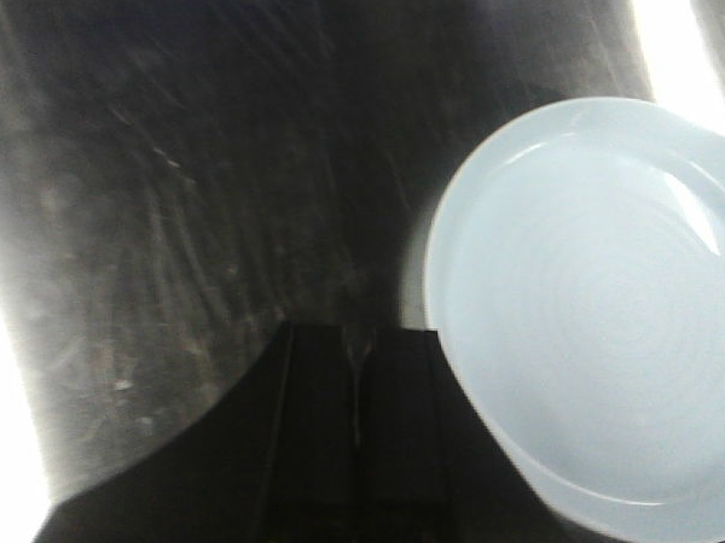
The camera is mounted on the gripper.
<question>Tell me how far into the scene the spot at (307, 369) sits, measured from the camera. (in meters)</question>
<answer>around 0.097 m</answer>
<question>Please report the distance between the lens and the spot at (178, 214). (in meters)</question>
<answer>around 0.242 m</answer>
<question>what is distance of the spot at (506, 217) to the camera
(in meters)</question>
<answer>around 0.266 m</answer>
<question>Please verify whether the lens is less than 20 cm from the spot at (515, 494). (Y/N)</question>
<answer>Y</answer>
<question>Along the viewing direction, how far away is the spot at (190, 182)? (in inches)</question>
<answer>around 9.7 in</answer>
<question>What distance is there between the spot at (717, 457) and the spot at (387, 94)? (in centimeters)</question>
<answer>around 20.7 cm</answer>
